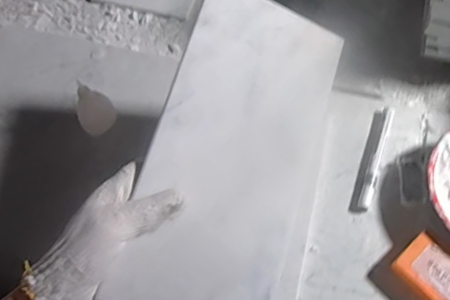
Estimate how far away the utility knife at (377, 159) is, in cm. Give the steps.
Edges: (388, 106), (362, 212)
True size across the view ≈ 13.4 cm
Size in pixels = √((388 - 362)² + (212 - 106)²) = 109 px
Focal length ≈ 450 px
Distance from the camera = focal length × true size / size in pixels = 450 × 13.4 / 109 = 55.3 cm
